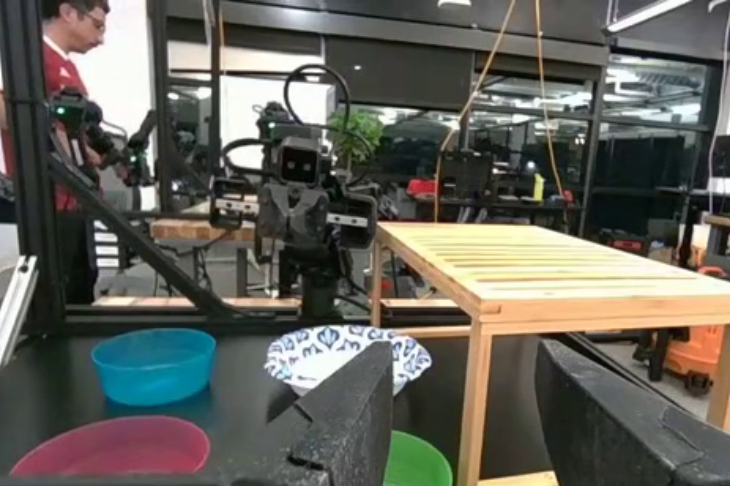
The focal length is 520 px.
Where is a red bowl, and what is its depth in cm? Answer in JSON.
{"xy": [141, 444], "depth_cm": 41.5}
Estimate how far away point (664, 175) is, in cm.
489.1
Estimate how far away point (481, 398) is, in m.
0.38
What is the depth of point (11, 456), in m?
0.41
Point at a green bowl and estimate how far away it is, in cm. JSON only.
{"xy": [418, 472], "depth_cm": 39.9}
